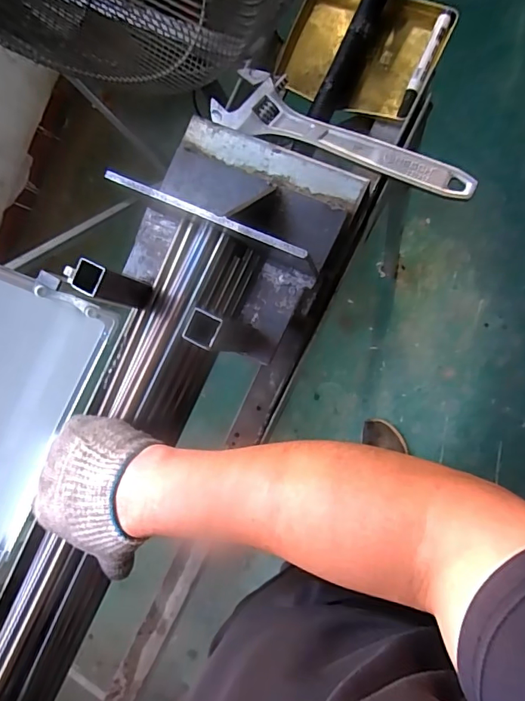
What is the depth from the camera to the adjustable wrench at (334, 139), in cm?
48.3
